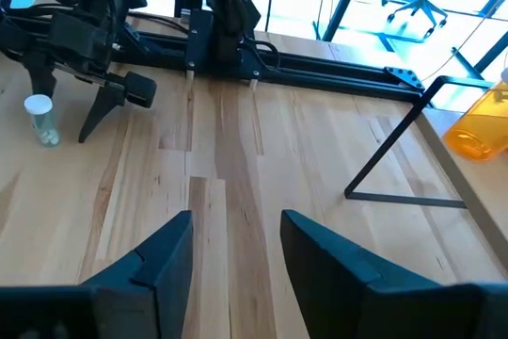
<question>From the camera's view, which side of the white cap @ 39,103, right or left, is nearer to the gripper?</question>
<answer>right</answer>
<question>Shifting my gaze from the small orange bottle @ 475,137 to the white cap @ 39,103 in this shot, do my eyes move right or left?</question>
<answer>left</answer>
